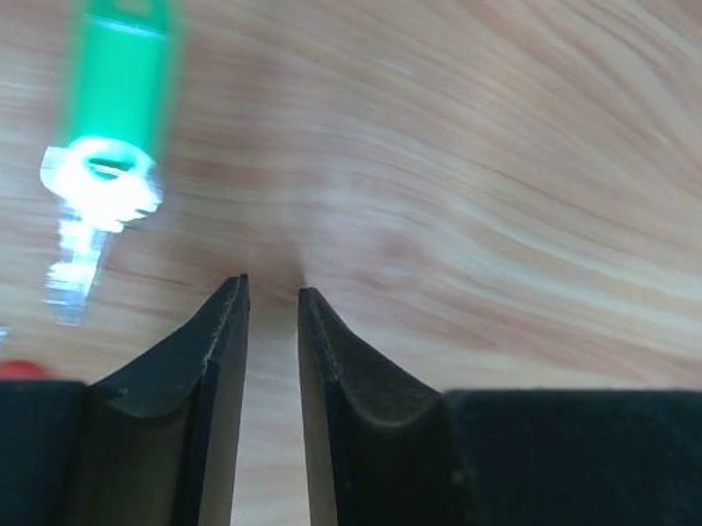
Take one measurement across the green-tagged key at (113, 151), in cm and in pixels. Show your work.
Real span ≈ 2.6 cm
Edge pixels: (52, 143), (160, 158)
Span in pixels = √((160 − 52)² + (158 − 143)²) = 109 px
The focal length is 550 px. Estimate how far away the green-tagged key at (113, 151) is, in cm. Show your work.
Depth = focal length × real span / span in pixels = 550 × 2.6 / 109 = 13.1 cm
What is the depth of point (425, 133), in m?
0.15
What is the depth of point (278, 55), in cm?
13.6
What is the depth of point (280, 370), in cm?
15.9
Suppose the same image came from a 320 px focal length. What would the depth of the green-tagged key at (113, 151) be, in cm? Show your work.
Depth = focal length × real span / span in pixels = 320 × 2.6 / 109 = 7.6 cm
